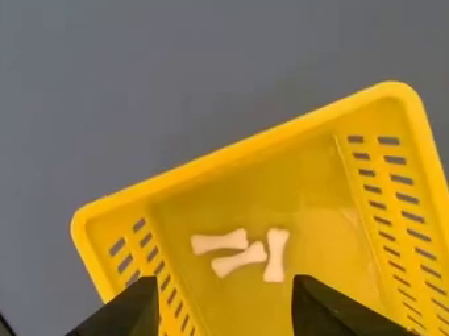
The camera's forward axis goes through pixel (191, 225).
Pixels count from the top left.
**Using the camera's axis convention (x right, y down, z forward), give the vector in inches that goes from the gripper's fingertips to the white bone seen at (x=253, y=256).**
[0.7, -0.2, 3.3]

